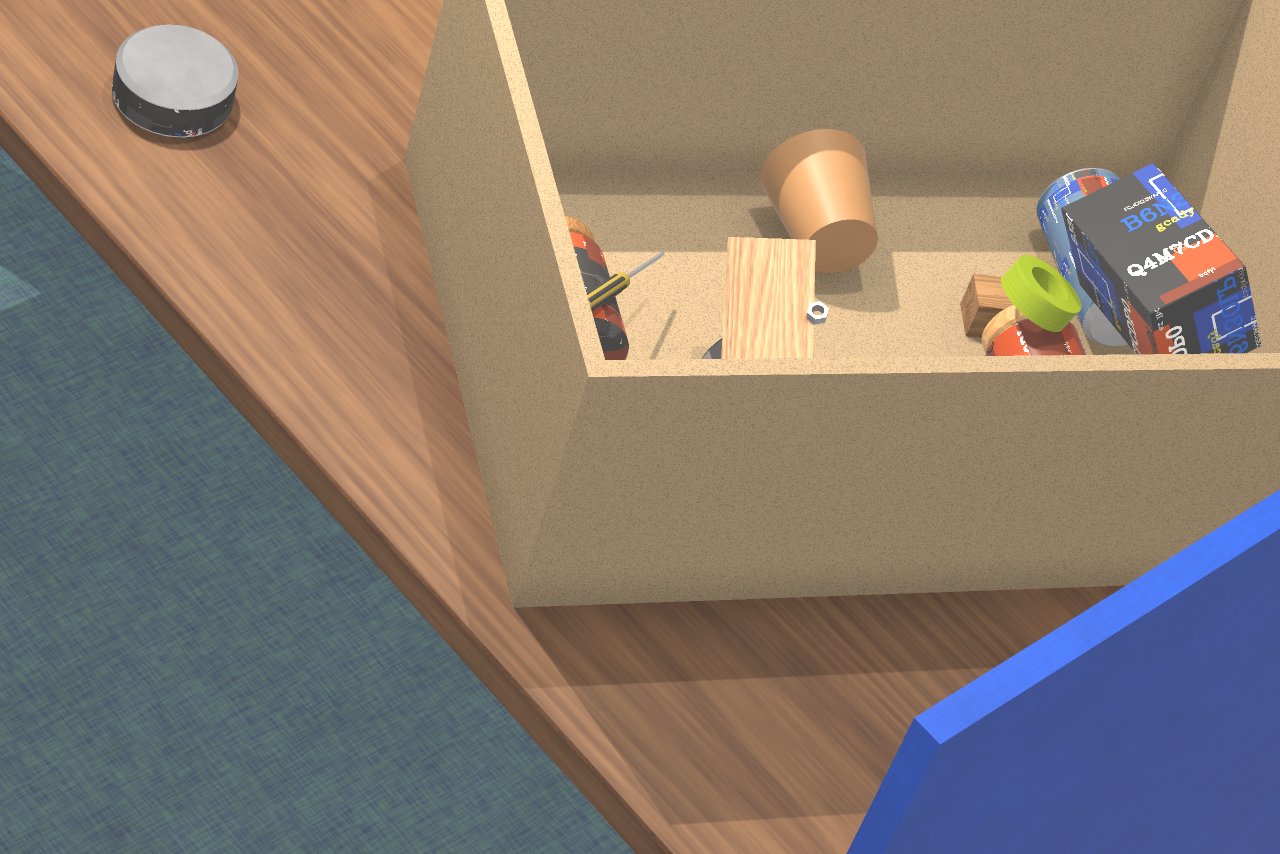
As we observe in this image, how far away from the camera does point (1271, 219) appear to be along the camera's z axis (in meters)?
2.271

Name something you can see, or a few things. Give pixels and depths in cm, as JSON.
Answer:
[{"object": "screwdriver", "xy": [614, 285], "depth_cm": 210.6}, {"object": "cup", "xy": [824, 196], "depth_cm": 223.2}]

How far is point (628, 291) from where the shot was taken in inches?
87.41

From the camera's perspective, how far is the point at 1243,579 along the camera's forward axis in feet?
6.064

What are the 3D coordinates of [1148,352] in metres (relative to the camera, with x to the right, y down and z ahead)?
(0.343, -0.050, 2.153)

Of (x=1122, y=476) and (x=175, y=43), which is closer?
(x=1122, y=476)

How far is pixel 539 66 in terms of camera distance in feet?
7.221

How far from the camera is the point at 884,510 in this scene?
202.2 centimetres

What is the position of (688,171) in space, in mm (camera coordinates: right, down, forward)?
(35, -185, 2315)

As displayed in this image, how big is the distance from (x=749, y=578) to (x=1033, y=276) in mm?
309

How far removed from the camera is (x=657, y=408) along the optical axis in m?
1.892

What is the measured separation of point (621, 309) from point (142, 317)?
98.4cm

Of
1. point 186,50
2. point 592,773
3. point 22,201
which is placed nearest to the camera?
point 592,773

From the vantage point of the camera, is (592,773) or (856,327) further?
(856,327)

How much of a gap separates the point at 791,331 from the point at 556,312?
0.216 meters

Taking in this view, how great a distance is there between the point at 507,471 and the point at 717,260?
313 mm

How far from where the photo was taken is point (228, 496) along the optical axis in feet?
9.686

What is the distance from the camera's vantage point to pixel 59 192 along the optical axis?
217.7 centimetres
